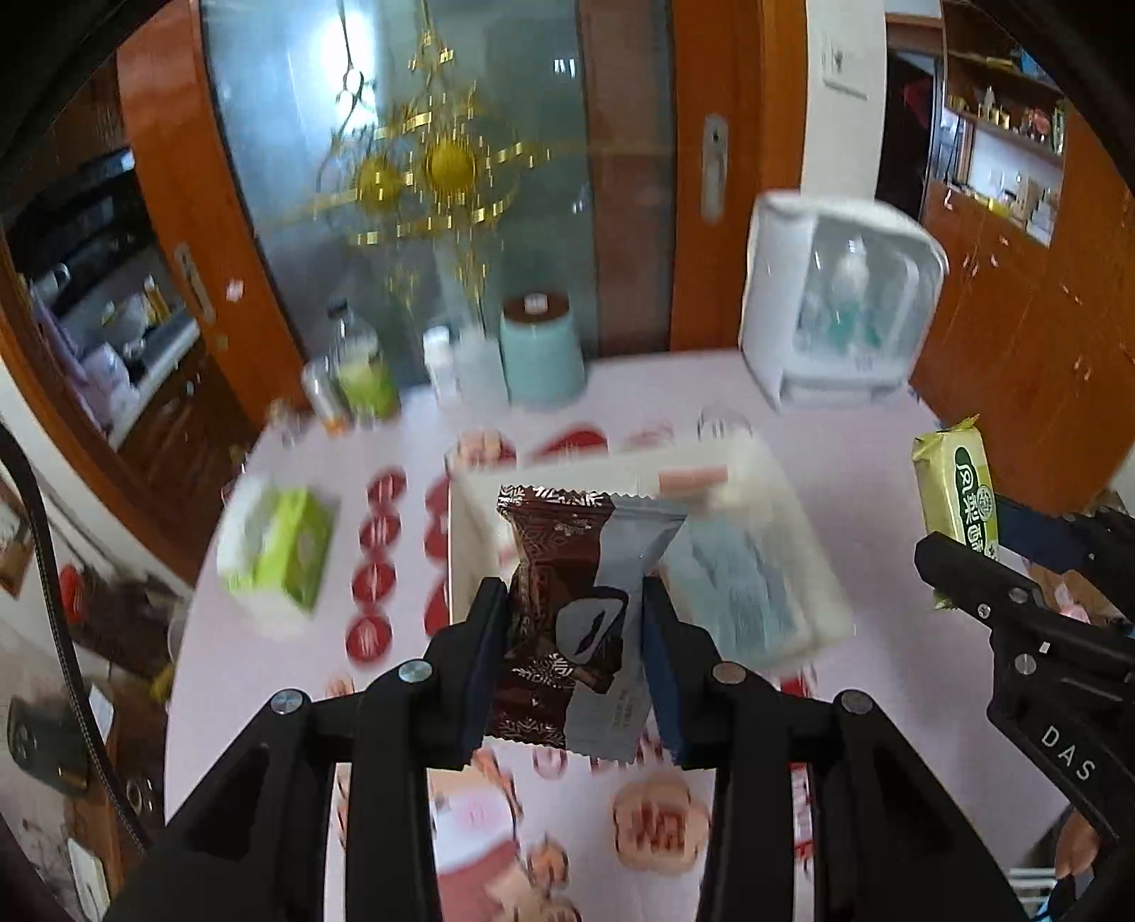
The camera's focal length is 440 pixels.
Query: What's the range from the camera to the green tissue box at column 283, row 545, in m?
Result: Approximately 0.395 m.
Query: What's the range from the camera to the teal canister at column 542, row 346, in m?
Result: Approximately 0.534 m.
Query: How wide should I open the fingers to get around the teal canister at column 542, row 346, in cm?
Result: Probably around 10.5 cm.
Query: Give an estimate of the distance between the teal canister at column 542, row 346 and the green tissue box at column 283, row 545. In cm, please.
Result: Approximately 38.9 cm.
